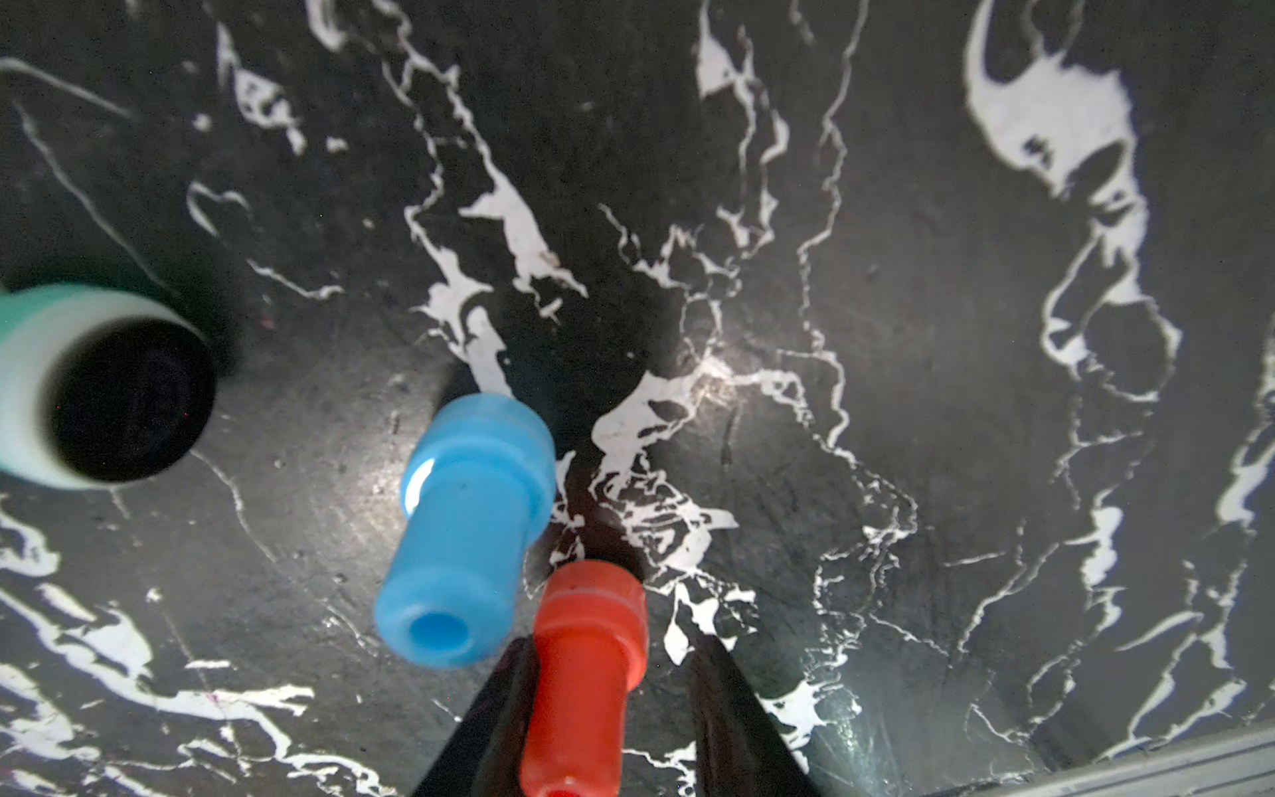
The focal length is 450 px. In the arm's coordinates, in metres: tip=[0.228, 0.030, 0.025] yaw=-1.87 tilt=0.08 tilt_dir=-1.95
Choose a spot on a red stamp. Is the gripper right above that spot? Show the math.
Red stamp: pixel (586, 662)
Where the gripper would land: (622, 658)
Offset right in the image ≈ -0.007 m
Offset up in the image ≈ 0.012 m
Image right, in the arm's axes = (cos(yaw), sin(yaw)) = (cos(-1.87), sin(-1.87)) = (-0.295, -0.956)
Image up, in the arm's axes = (-sin(yaw), cos(yaw)) = (0.956, -0.295)
Move = offset right · image right + offset up · image up = -0.007 · (-0.295, -0.956) + 0.012 · (0.956, -0.295) = (0.014, 0.003) m
Goal = tip + move = (0.228, 0.030) + (0.014, 0.003) = (0.242, 0.033) m
Distance to move = √(0.014² + 0.003²) = 0.014 m
Lined up (within 0.02 m)? 0.014 < 0.02, so yes
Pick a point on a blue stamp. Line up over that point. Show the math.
Blue stamp: pixel (469, 532)
Where the gripper would land: (622, 658)
Offset right in the image ≈ -0.021 m
Offset up in the image ≈ 0.046 m
Image right, in the arm's axes = (cos(yaw), sin(yaw)) = (cos(-1.87), sin(-1.87)) = (-0.295, -0.956)
Image up, in the arm's axes = (-sin(yaw), cos(yaw)) = (0.956, -0.295)
Move = offset right · image right + offset up · image up = -0.021 · (-0.295, -0.956) + 0.046 · (0.956, -0.295) = (0.050, 0.007) m
Goal = tip + move = (0.228, 0.030) + (0.050, 0.007) = (0.278, 0.037) m
Distance to move = √(0.050² + 0.007²) = 0.050 m
Lined up before moving (within 0.02 m)? 0.050 ≥ 0.02, so no
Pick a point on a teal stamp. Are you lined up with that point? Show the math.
Teal stamp: pixel (103, 386)
Where the gripper would land: (622, 658)
Offset right in the image ≈ -0.069 m
Offset up in the image ≈ 0.064 m
Image right, in the arm's axes = (cos(yaw), sin(yaw)) = (cos(-1.87), sin(-1.87)) = (-0.295, -0.956)
Image up, in the arm's axes = (-sin(yaw), cos(yaw)) = (0.956, -0.295)
Move = offset right · image right + offset up · image up = -0.069 · (-0.295, -0.956) + 0.064 · (0.956, -0.295) = (0.082, 0.047) m
Goal = tip + move = (0.228, 0.030) + (0.082, 0.047) = (0.310, 0.077) m
Distance to move = √(0.082² + 0.047²) = 0.095 m
Lined up (within 0.02 m)? 0.095 ≥ 0.02, so no
